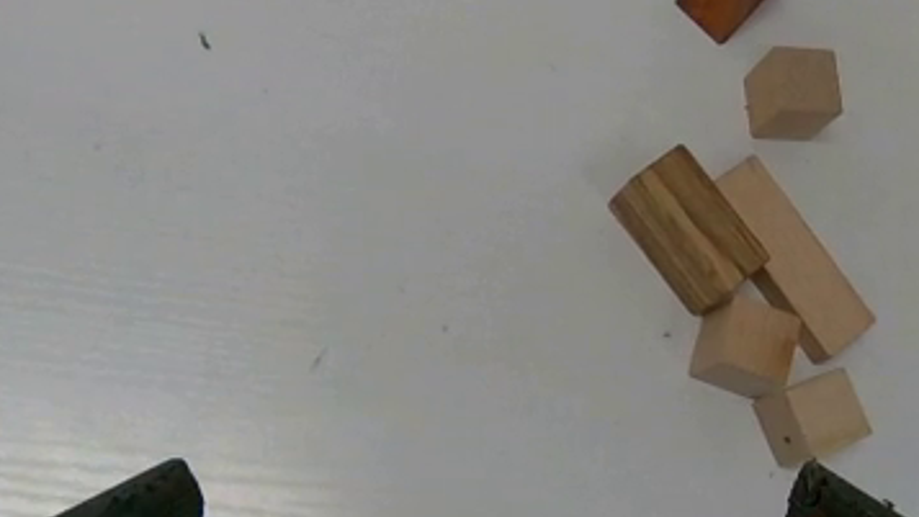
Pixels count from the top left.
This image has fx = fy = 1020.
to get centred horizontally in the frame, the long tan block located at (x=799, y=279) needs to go left.
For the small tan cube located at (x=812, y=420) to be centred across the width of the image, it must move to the left.
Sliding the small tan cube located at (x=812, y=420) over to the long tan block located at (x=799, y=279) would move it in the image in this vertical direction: up.
